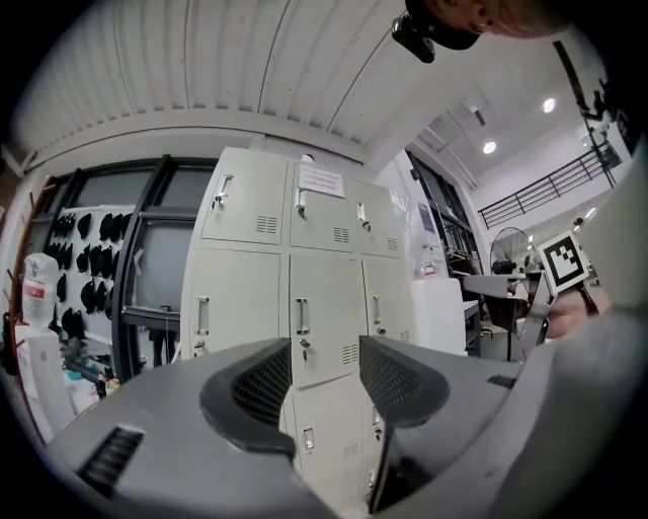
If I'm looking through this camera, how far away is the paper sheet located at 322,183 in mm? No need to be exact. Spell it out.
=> Six hundred fifty-four millimetres.
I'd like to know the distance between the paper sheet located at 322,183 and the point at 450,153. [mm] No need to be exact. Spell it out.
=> Five thousand five hundred ninety-three millimetres.
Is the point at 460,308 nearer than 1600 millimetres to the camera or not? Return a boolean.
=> True
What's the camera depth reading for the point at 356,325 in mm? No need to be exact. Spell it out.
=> Five hundred twenty-two millimetres.
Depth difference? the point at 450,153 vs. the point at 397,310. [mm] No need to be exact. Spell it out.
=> Two thousand seven hundred fifty millimetres.
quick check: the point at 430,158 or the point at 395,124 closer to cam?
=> The point at 395,124.
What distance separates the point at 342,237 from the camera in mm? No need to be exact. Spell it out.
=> Six hundred eleven millimetres.
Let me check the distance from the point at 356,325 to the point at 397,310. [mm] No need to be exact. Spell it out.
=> Two hundred twenty-five millimetres.
